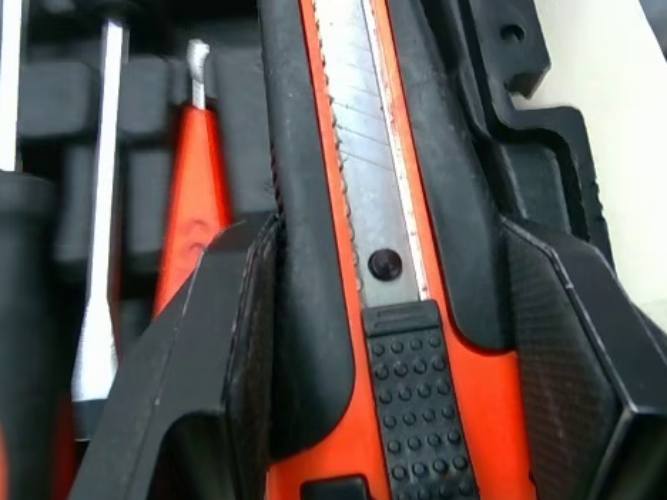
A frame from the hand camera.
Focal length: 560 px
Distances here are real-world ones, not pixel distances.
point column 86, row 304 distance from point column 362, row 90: 6 centimeters
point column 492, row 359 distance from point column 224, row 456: 4 centimeters
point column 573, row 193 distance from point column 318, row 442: 7 centimeters
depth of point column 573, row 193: 11 centimeters
